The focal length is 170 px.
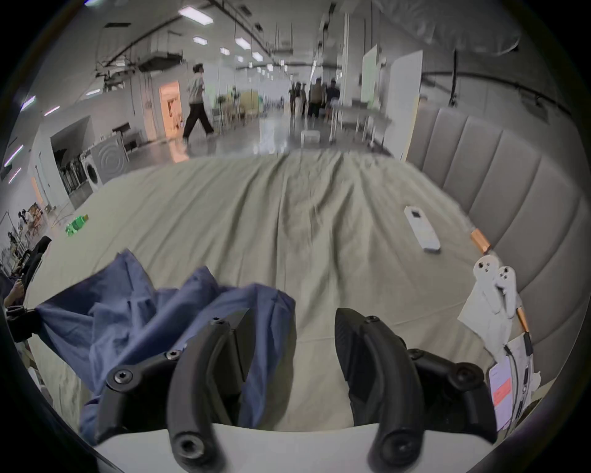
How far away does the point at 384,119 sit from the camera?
97.95 inches

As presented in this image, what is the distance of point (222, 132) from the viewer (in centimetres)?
398.6

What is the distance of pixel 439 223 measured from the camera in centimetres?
37.7

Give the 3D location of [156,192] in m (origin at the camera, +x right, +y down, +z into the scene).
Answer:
(-0.523, -0.167, 0.506)

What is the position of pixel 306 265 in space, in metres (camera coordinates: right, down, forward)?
(0.018, 0.049, 0.287)

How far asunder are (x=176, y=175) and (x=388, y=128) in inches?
126.61

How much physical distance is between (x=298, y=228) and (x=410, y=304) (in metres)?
0.250

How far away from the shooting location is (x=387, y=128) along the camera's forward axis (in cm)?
241.5

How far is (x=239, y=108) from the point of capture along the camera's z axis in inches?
193.16

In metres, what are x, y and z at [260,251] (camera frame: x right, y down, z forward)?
(-0.064, 0.027, 0.309)

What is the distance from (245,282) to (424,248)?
0.354m

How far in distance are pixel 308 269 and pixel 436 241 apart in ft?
0.986

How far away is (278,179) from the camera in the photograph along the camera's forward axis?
20.33 inches

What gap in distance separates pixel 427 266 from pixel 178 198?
0.674 meters

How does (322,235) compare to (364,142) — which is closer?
(322,235)

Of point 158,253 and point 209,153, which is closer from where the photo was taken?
point 158,253

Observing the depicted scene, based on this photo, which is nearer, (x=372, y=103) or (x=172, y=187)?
(x=172, y=187)

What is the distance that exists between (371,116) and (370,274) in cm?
326.9

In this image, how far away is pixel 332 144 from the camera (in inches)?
108.79

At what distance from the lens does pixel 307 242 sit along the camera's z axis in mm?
326

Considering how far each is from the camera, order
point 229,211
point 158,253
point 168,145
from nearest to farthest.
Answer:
1. point 158,253
2. point 229,211
3. point 168,145

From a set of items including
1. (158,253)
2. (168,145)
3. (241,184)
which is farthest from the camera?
(168,145)

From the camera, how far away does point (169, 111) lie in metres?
4.515
